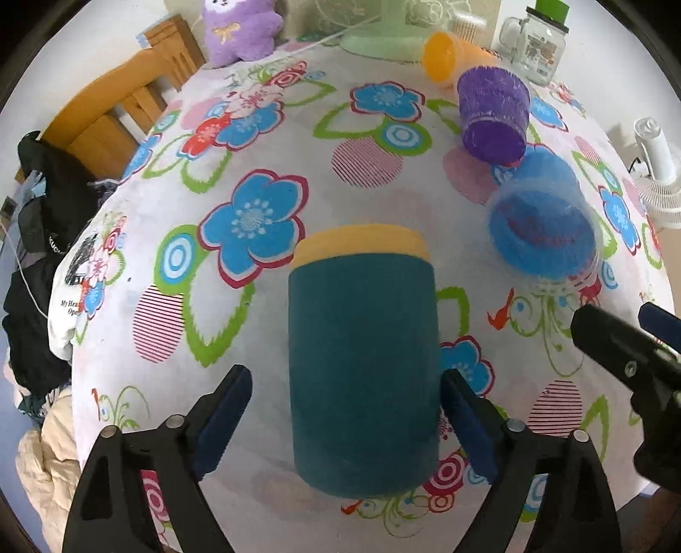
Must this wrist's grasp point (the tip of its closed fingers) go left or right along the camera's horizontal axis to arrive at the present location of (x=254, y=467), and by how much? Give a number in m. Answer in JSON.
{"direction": "left", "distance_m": 0.053}

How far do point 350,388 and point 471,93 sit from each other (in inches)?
8.75

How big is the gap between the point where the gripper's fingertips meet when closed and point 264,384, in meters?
0.050

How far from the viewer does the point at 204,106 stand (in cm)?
23.5

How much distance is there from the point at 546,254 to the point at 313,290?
0.159 meters

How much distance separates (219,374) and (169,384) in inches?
1.79

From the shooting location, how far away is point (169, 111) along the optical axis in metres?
0.248

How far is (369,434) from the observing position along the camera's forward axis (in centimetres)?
8.1

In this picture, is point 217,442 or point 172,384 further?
point 172,384

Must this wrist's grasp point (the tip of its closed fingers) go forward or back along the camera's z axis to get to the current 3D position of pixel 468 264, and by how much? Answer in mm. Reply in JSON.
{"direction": "forward", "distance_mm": 21}

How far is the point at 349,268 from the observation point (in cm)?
9.4

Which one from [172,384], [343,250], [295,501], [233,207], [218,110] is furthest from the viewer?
[218,110]

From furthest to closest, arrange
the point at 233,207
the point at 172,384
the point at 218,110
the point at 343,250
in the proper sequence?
the point at 218,110, the point at 233,207, the point at 172,384, the point at 343,250

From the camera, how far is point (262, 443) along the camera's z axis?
0.433 ft

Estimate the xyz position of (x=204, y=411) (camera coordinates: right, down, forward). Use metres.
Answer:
(-0.048, 0.039, 0.074)

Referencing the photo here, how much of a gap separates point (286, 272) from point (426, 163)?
0.133 meters

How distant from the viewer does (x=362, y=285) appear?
0.092 metres

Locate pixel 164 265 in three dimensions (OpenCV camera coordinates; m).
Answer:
(-0.141, -0.024, 0.171)

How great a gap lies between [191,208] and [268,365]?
0.146m

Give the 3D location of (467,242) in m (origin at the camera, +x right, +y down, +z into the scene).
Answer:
(0.082, -0.035, 0.155)

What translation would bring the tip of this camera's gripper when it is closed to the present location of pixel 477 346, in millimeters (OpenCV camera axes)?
(79, -5, 7)

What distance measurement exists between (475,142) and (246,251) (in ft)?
0.622

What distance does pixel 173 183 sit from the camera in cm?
19.6

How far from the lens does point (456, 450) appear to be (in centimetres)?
12.2

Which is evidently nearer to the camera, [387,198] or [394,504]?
[394,504]

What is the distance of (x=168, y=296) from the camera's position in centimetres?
16.3

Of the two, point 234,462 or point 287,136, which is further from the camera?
point 287,136
